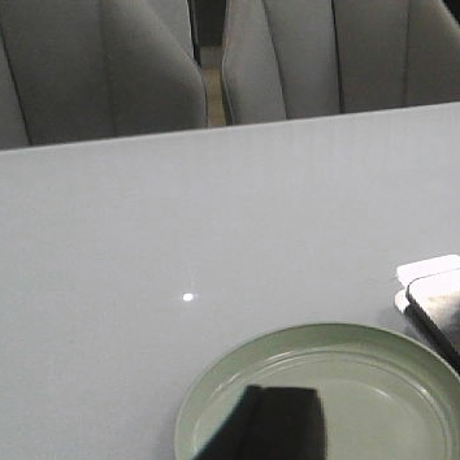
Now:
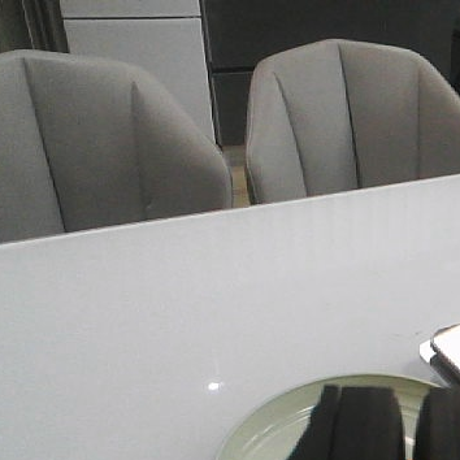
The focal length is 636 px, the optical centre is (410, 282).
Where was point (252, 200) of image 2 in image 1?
[227, 112]
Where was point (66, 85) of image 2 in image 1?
out of view
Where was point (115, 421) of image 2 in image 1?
[79, 358]
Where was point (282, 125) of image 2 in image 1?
[262, 35]
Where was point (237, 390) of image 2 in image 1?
[206, 330]
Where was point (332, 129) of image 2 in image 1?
[315, 42]
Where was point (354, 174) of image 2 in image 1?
[336, 89]
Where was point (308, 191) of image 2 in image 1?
[287, 105]
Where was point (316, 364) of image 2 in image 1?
[289, 306]
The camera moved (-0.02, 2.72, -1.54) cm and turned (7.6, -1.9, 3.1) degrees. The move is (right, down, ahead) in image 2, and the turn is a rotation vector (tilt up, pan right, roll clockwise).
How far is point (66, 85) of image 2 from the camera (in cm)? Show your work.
Same point in image 1: out of view, so can't triangulate
Estimated depth ≈ 101.8 cm
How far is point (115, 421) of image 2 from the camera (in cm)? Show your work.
Same point in image 1: (79, 358)
Lens distortion: small
Corrected for the turn = (79, 358) rotated by (-7.6, 1.9, -3.1) degrees = (104, 461)
Disparity in y = 461 - 421 = 40 px
Pixels from centre = 461 - 282 = 179 px
Depth = (focal length · move down - pixels from centre · move ahead) / disparity = (636 · 2.72 - 179 · (-1.54)) / 40 = (1729.92 - (-275.66)) / 40 = 2005.58 / 40 = 50.1 cm
